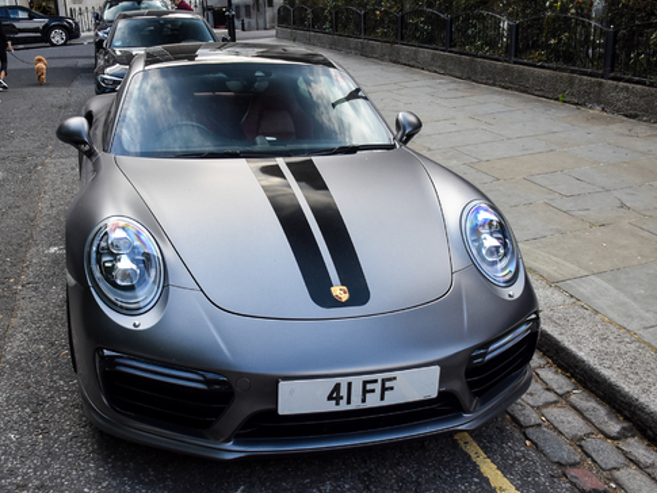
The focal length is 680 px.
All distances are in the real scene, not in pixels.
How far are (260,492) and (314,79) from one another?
7.53 ft

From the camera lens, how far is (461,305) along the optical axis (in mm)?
2412

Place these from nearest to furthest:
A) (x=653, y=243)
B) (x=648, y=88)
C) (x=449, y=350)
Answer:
(x=449, y=350)
(x=653, y=243)
(x=648, y=88)

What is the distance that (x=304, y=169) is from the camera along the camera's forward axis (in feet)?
9.77

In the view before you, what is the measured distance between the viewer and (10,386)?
2.98 metres

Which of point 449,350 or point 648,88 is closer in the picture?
point 449,350

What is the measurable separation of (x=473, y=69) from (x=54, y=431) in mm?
10164

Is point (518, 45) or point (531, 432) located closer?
point (531, 432)

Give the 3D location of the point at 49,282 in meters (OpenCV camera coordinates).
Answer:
(-1.71, 0.22, 4.09)

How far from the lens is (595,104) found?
8.81 metres

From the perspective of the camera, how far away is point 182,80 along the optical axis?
142 inches

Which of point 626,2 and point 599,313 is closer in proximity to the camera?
point 599,313

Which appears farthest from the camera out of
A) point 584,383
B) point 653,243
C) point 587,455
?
point 653,243

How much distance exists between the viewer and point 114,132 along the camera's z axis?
3.28m

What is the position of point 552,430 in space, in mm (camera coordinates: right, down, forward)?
(913, 751, 2847)

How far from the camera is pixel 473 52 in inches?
461

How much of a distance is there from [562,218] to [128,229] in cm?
353

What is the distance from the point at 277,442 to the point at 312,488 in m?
0.32

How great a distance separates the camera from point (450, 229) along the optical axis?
271 cm

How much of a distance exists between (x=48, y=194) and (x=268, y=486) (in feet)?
14.4

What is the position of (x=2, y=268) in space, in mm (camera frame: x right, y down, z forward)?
(-2120, 146, 4310)

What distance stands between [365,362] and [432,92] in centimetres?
905

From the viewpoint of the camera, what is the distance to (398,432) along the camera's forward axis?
2276 millimetres
